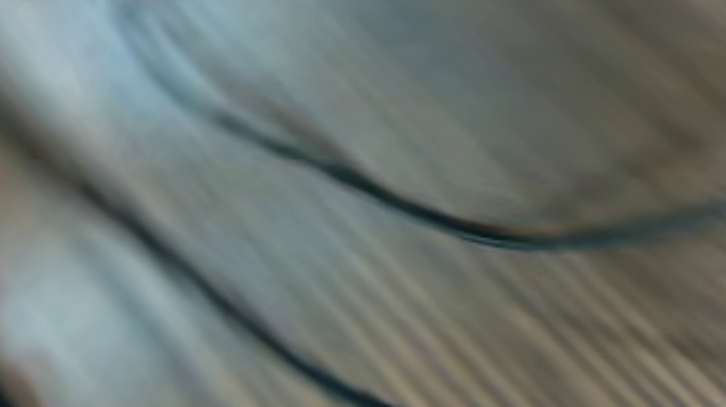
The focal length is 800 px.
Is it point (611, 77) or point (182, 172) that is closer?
point (611, 77)

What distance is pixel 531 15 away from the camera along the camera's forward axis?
193 mm

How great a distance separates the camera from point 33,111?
30.1 cm

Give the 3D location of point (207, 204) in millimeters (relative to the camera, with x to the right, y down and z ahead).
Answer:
(-51, 0, 263)

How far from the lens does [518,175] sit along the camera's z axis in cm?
20.4

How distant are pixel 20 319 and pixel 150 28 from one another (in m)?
0.142

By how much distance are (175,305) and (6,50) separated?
120mm

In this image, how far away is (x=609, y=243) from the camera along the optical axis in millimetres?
196

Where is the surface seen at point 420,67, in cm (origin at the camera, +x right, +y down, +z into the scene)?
(1.6, -3.7, 21.2)

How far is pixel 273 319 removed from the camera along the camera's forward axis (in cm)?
25.7

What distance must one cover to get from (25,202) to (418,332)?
173 mm

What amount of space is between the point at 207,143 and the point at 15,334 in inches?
5.46

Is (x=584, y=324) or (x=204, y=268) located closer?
(x=584, y=324)

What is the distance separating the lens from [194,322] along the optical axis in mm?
276

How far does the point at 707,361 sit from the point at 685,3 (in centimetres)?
8.4

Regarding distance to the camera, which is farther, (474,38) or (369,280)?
(369,280)

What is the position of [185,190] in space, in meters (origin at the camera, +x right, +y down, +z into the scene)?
(-0.059, -0.005, 0.267)

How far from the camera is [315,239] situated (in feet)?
0.794

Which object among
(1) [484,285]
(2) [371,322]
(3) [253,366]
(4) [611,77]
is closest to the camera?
(4) [611,77]

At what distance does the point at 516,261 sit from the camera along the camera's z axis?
0.688ft

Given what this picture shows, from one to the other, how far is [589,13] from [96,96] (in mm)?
176

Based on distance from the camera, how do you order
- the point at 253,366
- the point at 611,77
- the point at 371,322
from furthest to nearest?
1. the point at 253,366
2. the point at 371,322
3. the point at 611,77

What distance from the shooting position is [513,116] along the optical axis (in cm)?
20.2
